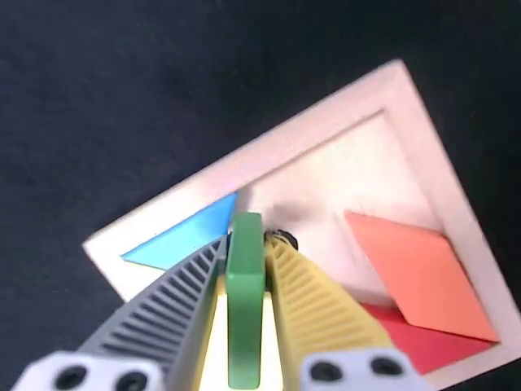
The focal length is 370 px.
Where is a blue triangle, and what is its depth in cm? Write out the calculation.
Pixel: (181, 238)
Opposite edges: (140, 264), (232, 212)
Size in the image = sqrt((232 - 140)**2 + (264 - 212)**2) = 106 px
True size ~ 3.7 cm
Distance from the camera = focal length * true size / size in the image = 370 * 3.7 / 106 = 12.9 cm
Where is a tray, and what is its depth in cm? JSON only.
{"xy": [309, 131], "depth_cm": 11.2}
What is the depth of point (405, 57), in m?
0.106
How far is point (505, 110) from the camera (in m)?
0.109
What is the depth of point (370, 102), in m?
0.108
